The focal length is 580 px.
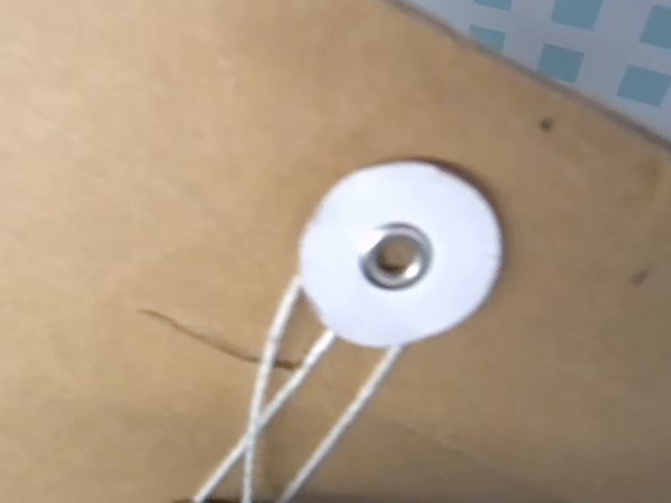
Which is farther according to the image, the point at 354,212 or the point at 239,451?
the point at 239,451

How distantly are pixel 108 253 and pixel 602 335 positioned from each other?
0.067 metres

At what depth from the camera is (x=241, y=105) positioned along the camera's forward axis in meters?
0.064

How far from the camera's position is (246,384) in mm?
86

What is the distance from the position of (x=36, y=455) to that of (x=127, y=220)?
0.159 feet

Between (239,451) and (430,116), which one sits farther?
(239,451)

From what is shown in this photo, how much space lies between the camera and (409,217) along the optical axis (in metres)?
0.072

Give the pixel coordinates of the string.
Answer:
[288, 391]

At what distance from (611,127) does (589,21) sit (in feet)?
1.488

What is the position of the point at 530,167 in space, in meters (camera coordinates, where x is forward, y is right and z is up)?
(0.072, 0.022, 0.009)

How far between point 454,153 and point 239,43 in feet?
0.090

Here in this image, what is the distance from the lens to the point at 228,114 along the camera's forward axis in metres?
0.065

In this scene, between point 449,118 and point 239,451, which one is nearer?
point 449,118

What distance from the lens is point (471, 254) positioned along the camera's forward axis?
7.4 centimetres

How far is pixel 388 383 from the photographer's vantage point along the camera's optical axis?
88 millimetres

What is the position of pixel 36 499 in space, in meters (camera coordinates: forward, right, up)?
(0.098, -0.055, -0.042)

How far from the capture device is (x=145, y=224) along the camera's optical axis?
0.070 m

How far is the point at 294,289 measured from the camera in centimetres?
7.6
